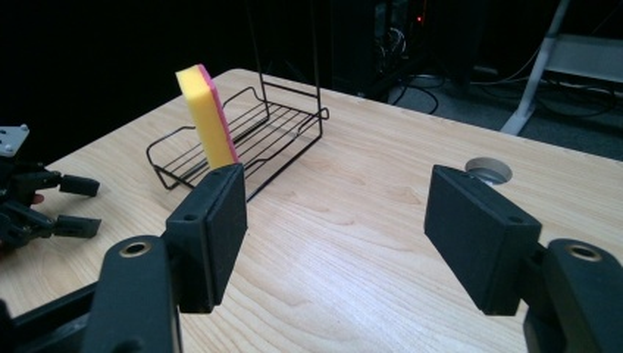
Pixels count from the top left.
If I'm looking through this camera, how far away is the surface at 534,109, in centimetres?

Depth: 156.8 cm.

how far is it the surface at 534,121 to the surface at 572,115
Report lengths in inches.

They're about 7.6 in apart.

